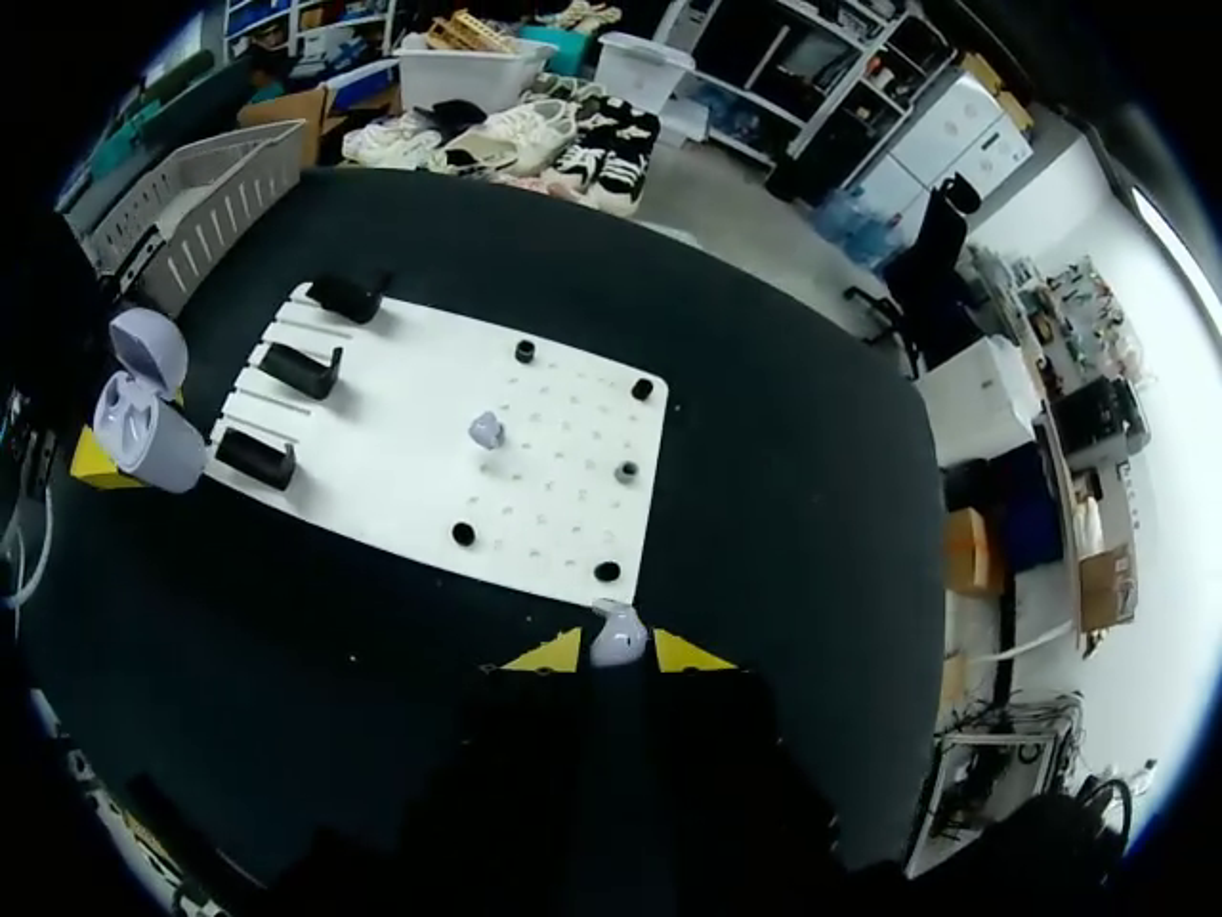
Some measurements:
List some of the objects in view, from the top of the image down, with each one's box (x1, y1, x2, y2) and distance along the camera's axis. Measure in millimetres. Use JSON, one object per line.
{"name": "black sneaker", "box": [588, 139, 651, 218], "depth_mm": 652}
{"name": "white pegboard", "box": [206, 285, 668, 606], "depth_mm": 218}
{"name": "black plastic hook", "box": [260, 344, 344, 399], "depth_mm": 171}

